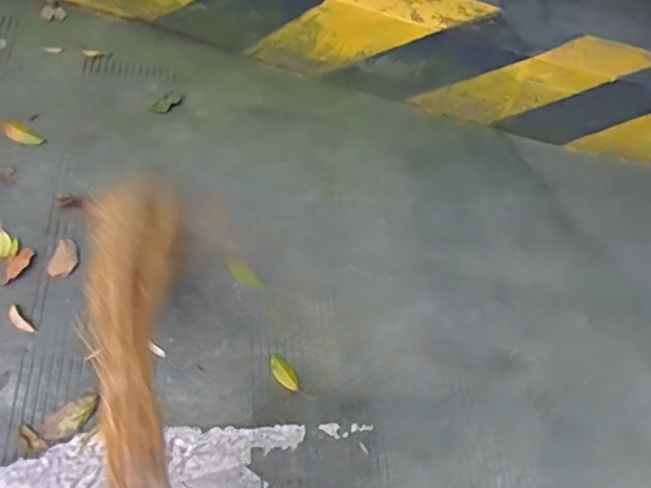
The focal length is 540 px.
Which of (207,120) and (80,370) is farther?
(207,120)

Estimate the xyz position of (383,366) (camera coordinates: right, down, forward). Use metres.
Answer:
(0.151, 0.323, 1.408)

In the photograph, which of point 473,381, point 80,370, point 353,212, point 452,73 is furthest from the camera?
point 452,73

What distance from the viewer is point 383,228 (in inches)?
65.43

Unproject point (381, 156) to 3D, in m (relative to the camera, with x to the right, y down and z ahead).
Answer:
(0.189, -0.295, 1.809)

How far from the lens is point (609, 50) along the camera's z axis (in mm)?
1843

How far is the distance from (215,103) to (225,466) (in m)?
1.101

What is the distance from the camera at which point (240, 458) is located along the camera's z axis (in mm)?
1197

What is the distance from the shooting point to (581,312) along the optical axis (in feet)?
5.248

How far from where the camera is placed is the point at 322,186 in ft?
5.601

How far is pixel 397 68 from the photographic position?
185.5cm

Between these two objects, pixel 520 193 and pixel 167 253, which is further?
pixel 520 193

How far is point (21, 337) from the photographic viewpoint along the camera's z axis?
3.922 feet

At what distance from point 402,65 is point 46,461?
1.547 m

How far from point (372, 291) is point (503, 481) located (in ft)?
1.899

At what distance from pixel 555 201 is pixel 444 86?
0.550 metres

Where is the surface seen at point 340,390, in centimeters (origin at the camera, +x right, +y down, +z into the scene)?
(3.7, 36.6, 133.9)

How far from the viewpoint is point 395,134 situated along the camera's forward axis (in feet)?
6.139

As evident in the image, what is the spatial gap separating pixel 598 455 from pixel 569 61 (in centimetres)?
121.2

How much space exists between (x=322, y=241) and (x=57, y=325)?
73.4cm

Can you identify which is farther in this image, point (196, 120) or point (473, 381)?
point (196, 120)

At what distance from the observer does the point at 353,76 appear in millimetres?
1906

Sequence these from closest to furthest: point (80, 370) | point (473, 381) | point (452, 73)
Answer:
point (80, 370) → point (473, 381) → point (452, 73)
